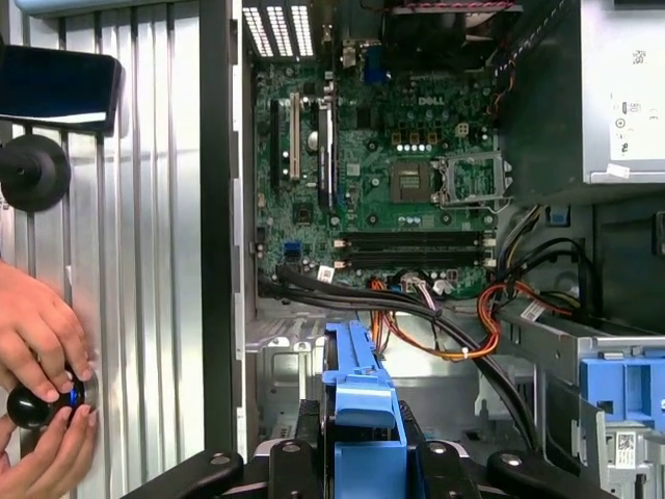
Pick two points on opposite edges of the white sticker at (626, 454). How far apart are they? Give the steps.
Actual size: about 2.4 cm
Edges: (626, 432), (626, 468)
Size in pixels = 468 - 432 = 36 px
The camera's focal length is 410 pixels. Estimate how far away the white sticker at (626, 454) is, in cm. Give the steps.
Distance from the camera = focal length * actual size / size in pixels = 410 * 2.4 / 36 = 27.3 cm
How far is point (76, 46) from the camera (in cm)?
44.2
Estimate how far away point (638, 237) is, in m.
0.363
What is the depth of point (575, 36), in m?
0.286
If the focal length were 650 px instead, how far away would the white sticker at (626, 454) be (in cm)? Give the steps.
Distance from the camera = focal length * actual size / size in pixels = 650 * 2.4 / 36 = 43.3 cm
